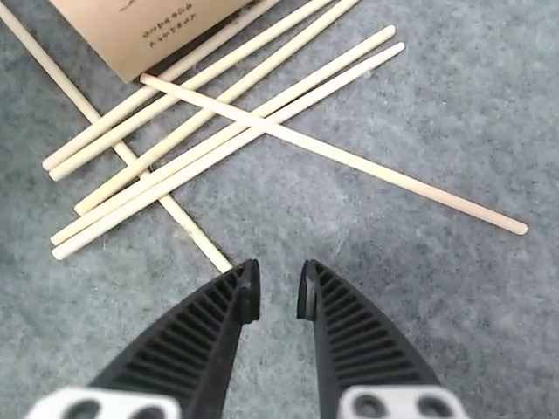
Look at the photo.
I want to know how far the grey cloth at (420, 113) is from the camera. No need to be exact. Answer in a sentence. The camera sees the grey cloth at (420, 113) at a depth of 202 mm.
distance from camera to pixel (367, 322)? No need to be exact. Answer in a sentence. The distance between the lens and pixel (367, 322) is 102 mm.
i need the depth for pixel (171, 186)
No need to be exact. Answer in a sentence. By my estimate, pixel (171, 186) is 178 mm from the camera.
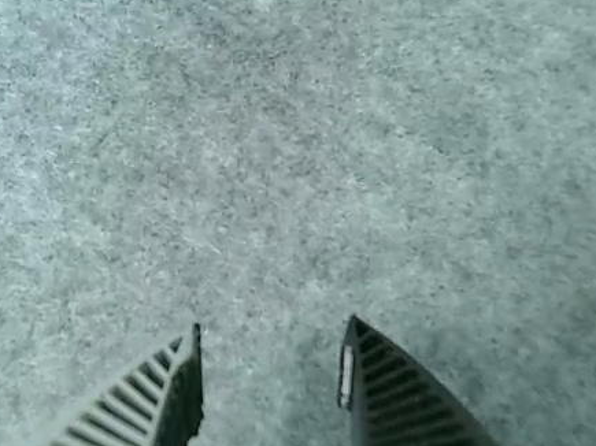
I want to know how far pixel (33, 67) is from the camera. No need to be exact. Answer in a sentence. The camera sees pixel (33, 67) at a depth of 180 mm.
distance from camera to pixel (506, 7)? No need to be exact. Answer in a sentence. The distance between the lens and pixel (506, 7) is 183 mm.
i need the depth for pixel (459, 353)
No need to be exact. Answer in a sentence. By my estimate, pixel (459, 353) is 157 mm from the camera.
